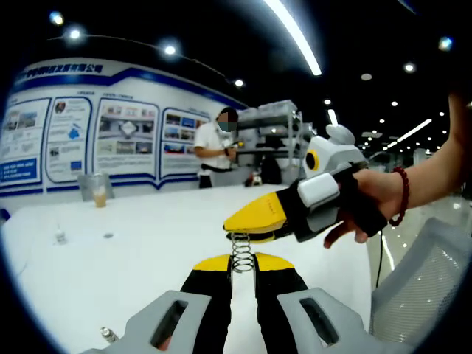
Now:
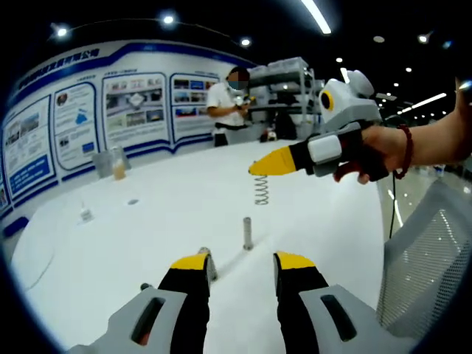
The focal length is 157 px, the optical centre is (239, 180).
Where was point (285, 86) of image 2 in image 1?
[274, 130]
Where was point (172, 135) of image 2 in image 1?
[158, 170]
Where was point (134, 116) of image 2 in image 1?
[124, 145]
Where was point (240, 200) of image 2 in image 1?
[215, 251]
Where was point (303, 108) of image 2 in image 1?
[290, 152]
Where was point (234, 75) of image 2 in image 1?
[224, 116]
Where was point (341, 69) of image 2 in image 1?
[329, 111]
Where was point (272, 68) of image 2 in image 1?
[262, 111]
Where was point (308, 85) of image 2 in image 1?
[296, 128]
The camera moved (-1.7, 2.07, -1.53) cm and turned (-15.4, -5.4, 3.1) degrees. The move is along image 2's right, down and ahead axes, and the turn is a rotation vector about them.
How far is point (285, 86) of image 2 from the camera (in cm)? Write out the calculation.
Match in image 1: (274, 130)
Lens distortion: too large to triangulate
Depth by eye ≈ 320.3 cm
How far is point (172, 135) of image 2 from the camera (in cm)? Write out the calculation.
Match in image 1: (158, 170)
Lens distortion: too large to triangulate
Depth by eye ≈ 212.2 cm
